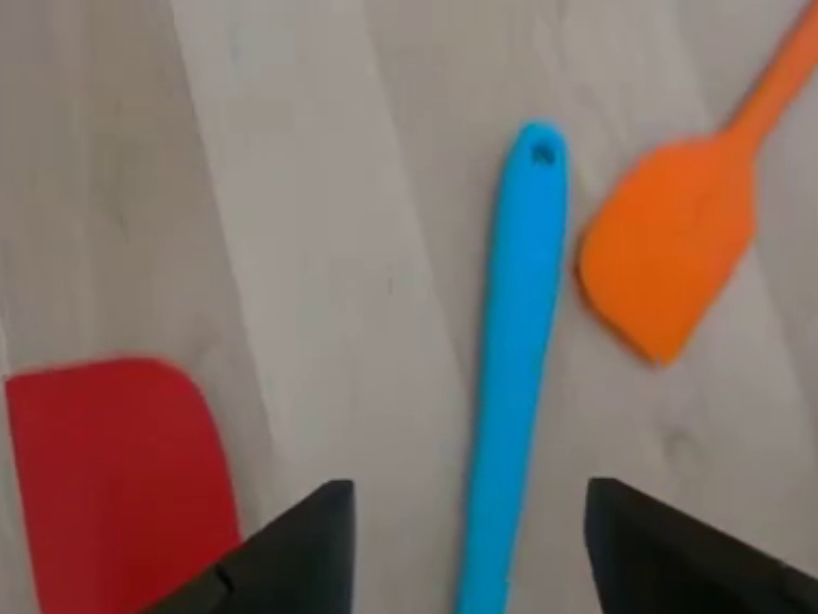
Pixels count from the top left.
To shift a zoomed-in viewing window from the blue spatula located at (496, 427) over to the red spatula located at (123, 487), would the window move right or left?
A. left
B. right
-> A.
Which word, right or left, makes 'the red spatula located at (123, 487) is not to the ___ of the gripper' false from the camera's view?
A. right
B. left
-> B.
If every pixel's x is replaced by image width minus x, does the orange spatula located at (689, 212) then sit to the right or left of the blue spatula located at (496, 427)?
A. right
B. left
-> B.
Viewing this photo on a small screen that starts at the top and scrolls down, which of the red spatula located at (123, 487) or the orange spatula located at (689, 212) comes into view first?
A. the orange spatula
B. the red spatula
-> A.
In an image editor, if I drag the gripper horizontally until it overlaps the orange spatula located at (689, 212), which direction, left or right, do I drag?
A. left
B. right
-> B.
